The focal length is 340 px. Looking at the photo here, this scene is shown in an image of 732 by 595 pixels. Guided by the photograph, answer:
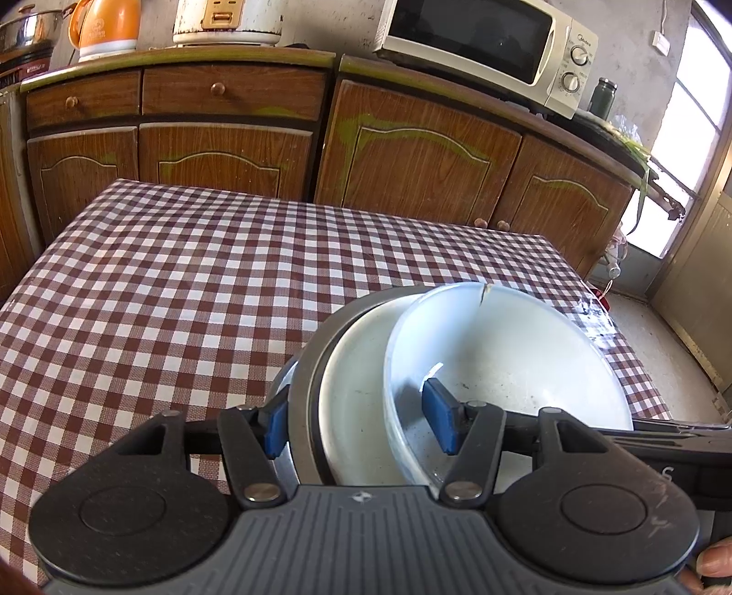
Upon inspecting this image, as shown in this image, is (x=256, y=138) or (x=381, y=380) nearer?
(x=381, y=380)

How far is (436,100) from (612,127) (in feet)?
1.640

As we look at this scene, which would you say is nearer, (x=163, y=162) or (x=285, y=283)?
(x=285, y=283)

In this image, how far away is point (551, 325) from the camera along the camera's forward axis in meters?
0.156

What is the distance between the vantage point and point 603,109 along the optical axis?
0.673 meters

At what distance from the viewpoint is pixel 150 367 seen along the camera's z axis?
24.6cm

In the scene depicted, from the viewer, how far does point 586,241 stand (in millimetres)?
718

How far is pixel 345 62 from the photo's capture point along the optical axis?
0.456m

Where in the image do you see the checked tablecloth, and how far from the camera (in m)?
(182,284), 0.326 m

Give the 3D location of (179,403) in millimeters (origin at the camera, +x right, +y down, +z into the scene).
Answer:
(-145, 72, 233)

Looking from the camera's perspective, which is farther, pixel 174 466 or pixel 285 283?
pixel 285 283

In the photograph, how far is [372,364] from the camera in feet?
0.385

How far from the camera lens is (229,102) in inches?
19.46

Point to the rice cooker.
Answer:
(227, 20)

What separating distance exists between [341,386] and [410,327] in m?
0.039

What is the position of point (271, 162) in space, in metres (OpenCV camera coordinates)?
(-0.174, -0.280, 0.585)

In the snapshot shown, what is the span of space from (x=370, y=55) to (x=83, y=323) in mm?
992

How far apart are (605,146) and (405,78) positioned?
20.66 inches

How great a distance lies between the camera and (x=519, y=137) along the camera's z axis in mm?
555
